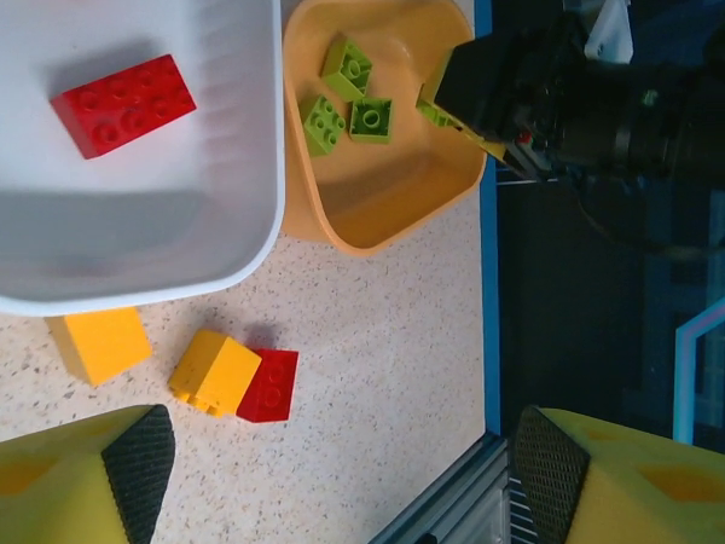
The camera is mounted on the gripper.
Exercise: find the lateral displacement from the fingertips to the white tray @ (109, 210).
My estimate is 12.6 cm to the left.
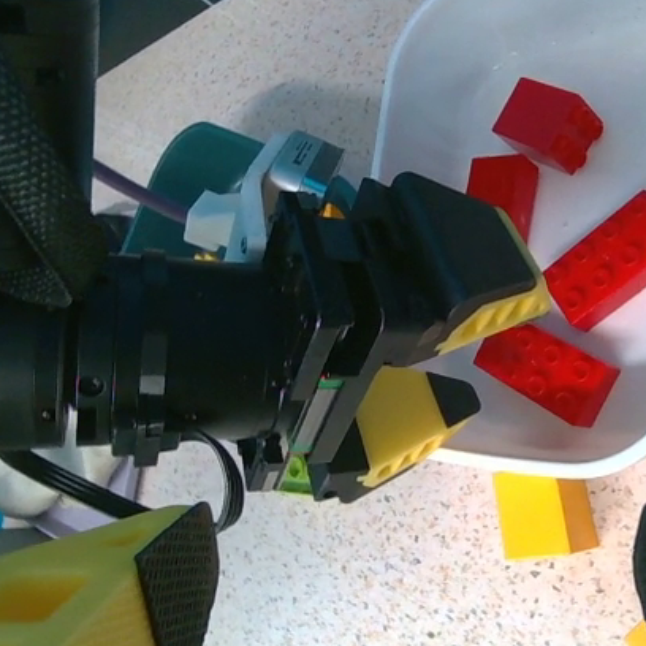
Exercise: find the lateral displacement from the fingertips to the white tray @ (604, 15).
My estimate is 9.6 cm to the right.
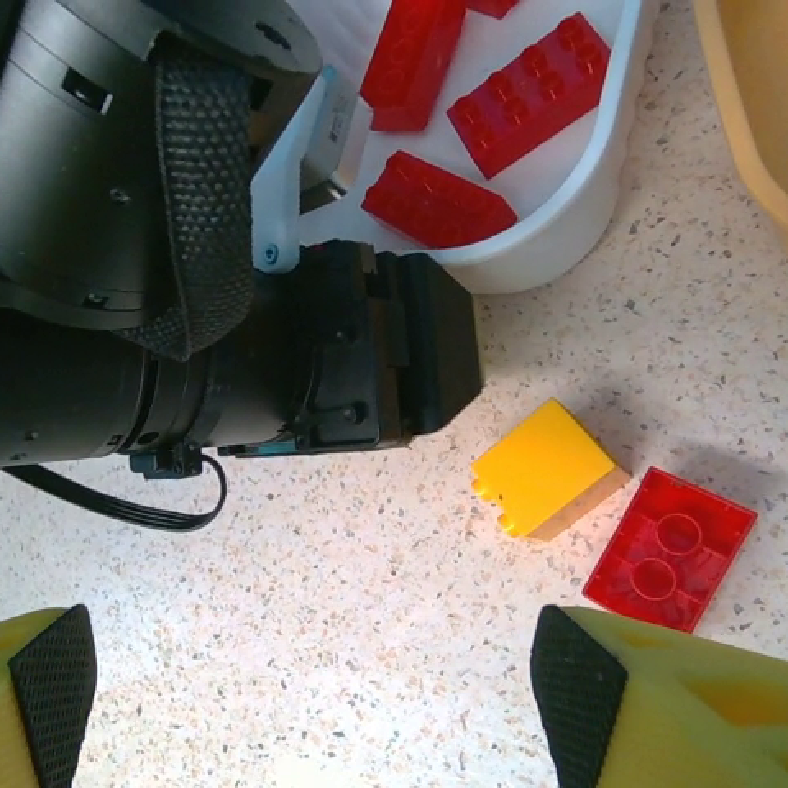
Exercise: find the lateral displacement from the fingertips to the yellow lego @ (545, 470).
My estimate is 8.0 cm to the right.
